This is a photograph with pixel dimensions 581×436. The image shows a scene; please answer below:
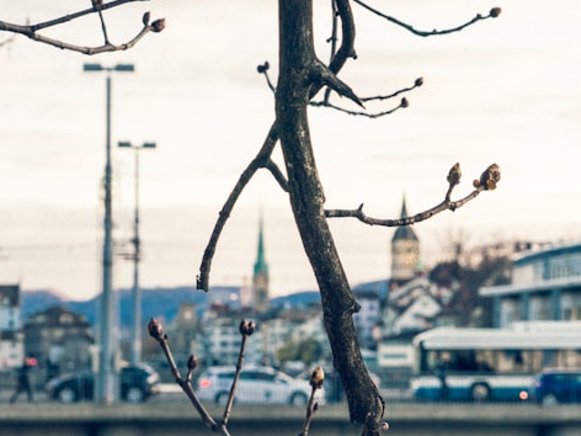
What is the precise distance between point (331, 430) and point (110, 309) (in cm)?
788

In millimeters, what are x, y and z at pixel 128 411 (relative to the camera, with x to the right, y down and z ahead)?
(-4542, 5452, 46547)

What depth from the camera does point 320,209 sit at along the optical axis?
3718mm

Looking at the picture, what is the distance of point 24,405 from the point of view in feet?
151

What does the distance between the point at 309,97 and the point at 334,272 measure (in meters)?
0.42

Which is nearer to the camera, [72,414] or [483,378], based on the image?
[72,414]

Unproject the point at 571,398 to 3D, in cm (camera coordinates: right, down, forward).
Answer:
(981, 629, 5689)

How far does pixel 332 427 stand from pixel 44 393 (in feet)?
67.6

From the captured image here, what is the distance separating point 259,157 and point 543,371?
57.0 m

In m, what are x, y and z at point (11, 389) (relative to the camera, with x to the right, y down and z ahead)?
(-9.46, 5.85, 56.63)

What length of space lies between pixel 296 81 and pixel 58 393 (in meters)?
54.1

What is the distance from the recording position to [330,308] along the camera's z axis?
3.76 meters

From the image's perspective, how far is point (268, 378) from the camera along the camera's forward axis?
58.7m

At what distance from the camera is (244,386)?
58.8 m

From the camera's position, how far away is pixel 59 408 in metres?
46.0

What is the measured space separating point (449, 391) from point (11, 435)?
1915 cm

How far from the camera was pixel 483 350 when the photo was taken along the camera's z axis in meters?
60.4

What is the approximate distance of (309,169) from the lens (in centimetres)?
376

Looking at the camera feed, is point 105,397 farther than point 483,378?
No

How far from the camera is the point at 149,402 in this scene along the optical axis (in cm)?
5594
